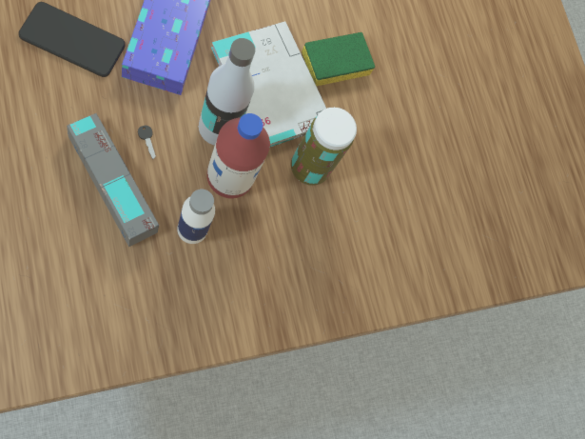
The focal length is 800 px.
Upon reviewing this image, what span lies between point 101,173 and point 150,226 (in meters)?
0.098

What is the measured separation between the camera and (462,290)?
1.184 metres

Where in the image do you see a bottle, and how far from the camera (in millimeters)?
[228, 90], 1023 millimeters

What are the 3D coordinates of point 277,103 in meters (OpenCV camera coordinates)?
(-0.023, -0.173, 1.194)

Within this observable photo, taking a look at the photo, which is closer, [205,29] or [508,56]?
[205,29]

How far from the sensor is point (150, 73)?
114.1 cm

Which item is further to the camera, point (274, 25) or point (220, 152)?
point (274, 25)

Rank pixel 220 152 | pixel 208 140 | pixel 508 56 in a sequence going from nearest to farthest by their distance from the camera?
1. pixel 220 152
2. pixel 208 140
3. pixel 508 56

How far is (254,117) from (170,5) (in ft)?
0.967

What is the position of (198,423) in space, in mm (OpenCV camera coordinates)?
(-230, 498, 1961)

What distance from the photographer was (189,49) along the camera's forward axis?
116.3 centimetres

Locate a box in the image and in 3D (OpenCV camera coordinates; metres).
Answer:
(112, 179), at (-0.243, -0.054, 1.081)

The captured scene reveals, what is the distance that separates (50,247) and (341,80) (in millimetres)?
503

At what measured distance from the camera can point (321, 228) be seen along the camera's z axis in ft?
3.826

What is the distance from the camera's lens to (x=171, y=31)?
1.166 m

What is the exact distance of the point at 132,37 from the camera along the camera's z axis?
1.150m

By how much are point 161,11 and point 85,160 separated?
0.255m

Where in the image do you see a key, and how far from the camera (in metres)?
(146,137), 1.147 metres

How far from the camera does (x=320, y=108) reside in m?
1.207

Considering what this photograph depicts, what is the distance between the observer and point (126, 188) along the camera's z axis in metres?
1.082
